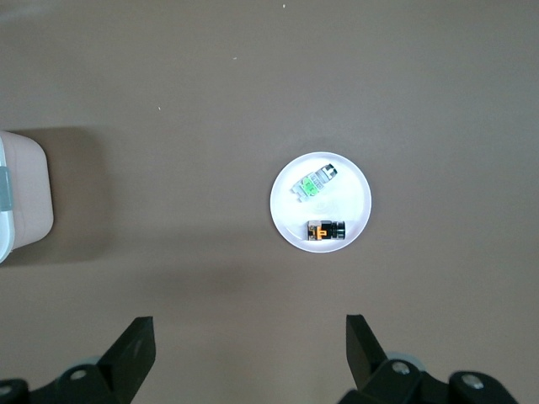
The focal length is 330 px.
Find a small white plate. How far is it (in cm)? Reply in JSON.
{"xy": [343, 201], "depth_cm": 60.8}
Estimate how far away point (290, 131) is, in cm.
60.1
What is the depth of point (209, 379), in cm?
64.1
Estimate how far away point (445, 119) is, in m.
0.59
